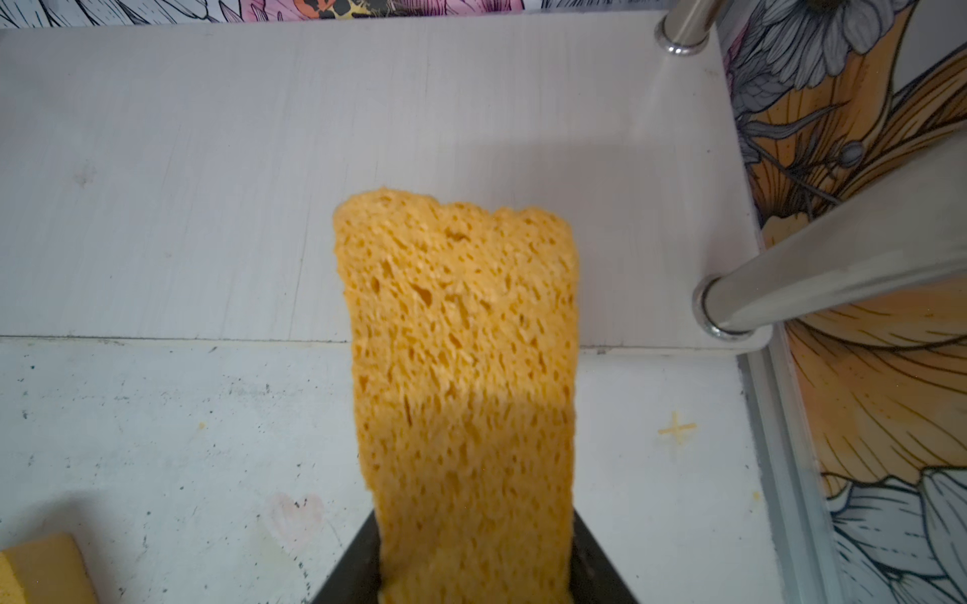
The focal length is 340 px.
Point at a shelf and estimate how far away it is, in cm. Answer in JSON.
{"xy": [209, 156], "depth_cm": 19.6}
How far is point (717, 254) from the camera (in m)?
0.170
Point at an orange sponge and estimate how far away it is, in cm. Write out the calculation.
Position in the image: (460, 313)
Endpoints: (353, 396), (574, 396)
Span in pixels = 574 - 353 = 221 px
True span ≈ 4.6 cm
Depth = focal length * true span / span in pixels = 340 * 4.6 / 221 = 7.1 cm
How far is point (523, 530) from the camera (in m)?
0.068
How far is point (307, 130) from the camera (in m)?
0.198
